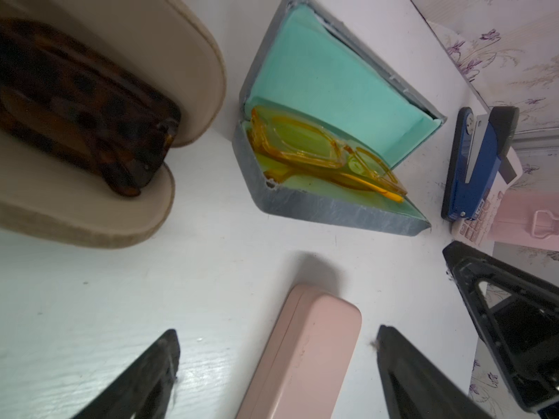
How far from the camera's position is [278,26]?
115 millimetres

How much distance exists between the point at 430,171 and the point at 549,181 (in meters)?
0.44

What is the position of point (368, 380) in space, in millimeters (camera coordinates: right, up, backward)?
(102, -184, -269)

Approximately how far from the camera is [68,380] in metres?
0.12

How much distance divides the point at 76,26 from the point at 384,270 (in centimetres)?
29.6

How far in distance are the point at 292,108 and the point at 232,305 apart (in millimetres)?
136

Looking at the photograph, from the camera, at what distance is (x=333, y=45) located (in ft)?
0.45

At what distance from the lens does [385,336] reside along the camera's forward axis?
9.5cm

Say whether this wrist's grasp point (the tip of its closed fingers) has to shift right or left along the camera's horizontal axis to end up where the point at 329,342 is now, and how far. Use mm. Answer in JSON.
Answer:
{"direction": "right", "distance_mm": 37}

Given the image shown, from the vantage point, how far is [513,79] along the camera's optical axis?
0.38m

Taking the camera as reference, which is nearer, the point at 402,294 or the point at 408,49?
the point at 408,49

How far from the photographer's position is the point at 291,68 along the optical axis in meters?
0.14

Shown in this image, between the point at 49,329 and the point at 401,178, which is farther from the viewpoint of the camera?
the point at 401,178

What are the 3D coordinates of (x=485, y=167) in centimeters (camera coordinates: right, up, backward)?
(27.4, 5.3, -30.7)

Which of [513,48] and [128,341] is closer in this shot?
[128,341]

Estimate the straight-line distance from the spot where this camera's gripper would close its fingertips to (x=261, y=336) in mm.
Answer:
97

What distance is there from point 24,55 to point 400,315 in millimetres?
366

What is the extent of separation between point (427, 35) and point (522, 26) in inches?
5.54

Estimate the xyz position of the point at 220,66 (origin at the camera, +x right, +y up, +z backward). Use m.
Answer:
(-0.024, 0.056, -0.097)

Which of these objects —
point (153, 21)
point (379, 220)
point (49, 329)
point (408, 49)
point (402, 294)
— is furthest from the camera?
point (402, 294)

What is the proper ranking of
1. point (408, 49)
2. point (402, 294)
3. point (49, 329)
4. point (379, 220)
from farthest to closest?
point (402, 294), point (408, 49), point (379, 220), point (49, 329)

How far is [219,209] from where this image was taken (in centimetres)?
15.4

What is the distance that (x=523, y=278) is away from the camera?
6.26 inches

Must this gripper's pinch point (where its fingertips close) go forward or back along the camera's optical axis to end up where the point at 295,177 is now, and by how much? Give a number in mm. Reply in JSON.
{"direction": "forward", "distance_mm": 30}

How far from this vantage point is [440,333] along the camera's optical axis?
0.37 meters

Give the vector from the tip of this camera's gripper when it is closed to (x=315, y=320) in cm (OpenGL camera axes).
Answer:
(2.4, -2.6, -7.4)

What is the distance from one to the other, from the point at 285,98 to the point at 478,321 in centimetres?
20.3
